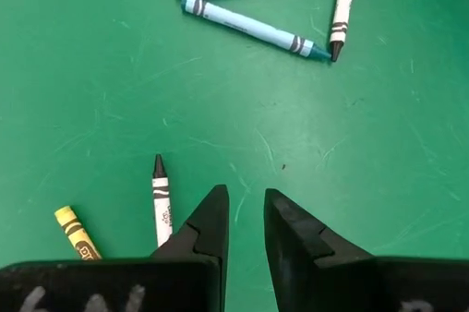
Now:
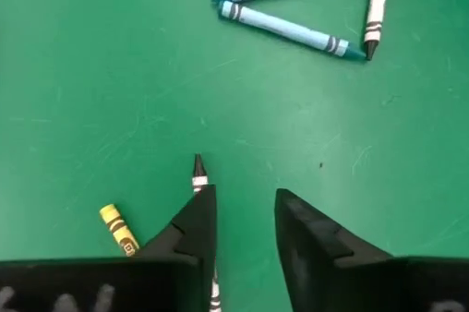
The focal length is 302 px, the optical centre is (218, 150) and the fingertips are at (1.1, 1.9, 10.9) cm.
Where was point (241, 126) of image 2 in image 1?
[204, 126]
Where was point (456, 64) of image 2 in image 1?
[418, 67]
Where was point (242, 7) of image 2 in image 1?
[206, 3]
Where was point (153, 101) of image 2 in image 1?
[113, 99]
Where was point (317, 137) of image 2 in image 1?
[280, 138]
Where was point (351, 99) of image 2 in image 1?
[315, 100]
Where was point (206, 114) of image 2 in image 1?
[168, 113]
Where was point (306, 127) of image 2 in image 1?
[270, 128]
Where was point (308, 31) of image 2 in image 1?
[274, 30]
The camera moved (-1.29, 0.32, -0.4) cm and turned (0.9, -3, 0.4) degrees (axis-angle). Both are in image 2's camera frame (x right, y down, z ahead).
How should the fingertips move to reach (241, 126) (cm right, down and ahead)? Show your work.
Same point in image 1: (204, 126)
Lens distortion: small
Without the rotation = (204, 126) rotated by (-0.9, 3, -0.4) degrees = (220, 131)
Parallax in x = 220 − 241 = -21 px
Pixels from centre = 220 − 218 = 2 px
Depth = (focal length × move right − pixels from centre × move ahead) ÷ parallax = (302 × (-1.29) − 2 × (-0.4)) ÷ (-21) = (-389.58 − (-0.8)) ÷ (-21) = -388.78 ÷ (-21) = 18.5 cm
Right of the camera = (x − centre x) × depth ÷ focal length = (241 − 218) × 18.5 ÷ 302 = 1.4 cm
Down from the camera = (y − centre y) × depth ÷ focal length = (126 − 150) × 18.5 ÷ 302 = -1.5 cm
Offset = (right, down, depth) − fingertips = (1.4, -1.5, 18.5) − (1.1, 1.9, 10.9) = (0.3, -3.4, 7.6) cm
Between the fingers? no
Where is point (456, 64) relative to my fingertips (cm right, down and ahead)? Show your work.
Same point in image 1: (418, 67)
Lens distortion: small
Without the rotation = (418, 67) rotated by (-0.9, 3, -0.4) degrees = (440, 68)
Parallax in x = 440 − 456 = -16 px
Pixels from centre = 440 − 218 = 222 px
Depth = (focal length × move right − pixels from centre × move ahead) ÷ parallax = (302 × (-1.29) − 222 × (-0.4)) ÷ (-16) = (-389.58 − (-88.8)) ÷ (-16) = -300.78 ÷ (-16) = 18.8 cm
Right of the camera ≈ 15.0 cm
Down from the camera ≈ -5.4 cm
Offset = (right, down, depth) − fingertips = (15.0, -5.4, 18.8) − (1.1, 1.9, 10.9) = (13.9, -7.3, 7.9) cm
Between the fingers? no
